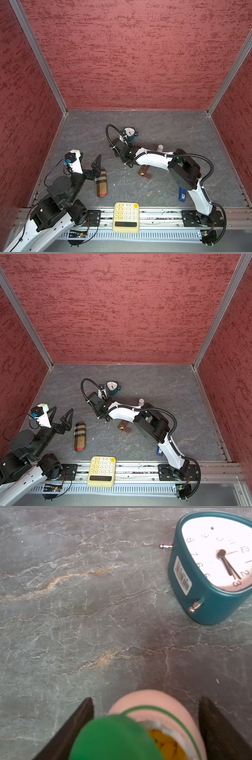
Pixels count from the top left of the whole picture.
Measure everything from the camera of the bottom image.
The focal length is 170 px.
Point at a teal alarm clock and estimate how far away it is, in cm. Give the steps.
Position in the image: (219, 570)
Edge pixels: (199, 511), (246, 598)
Size in the image = √((246 − 199)² + (598 − 511)²) = 99 px
Physical size ≈ 8.6 cm
Depth = focal length × physical size / size in the image = 170 × 8.6 / 99 = 14.8 cm
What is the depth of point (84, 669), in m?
0.168
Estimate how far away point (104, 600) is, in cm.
19.4
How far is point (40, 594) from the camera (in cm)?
20.5
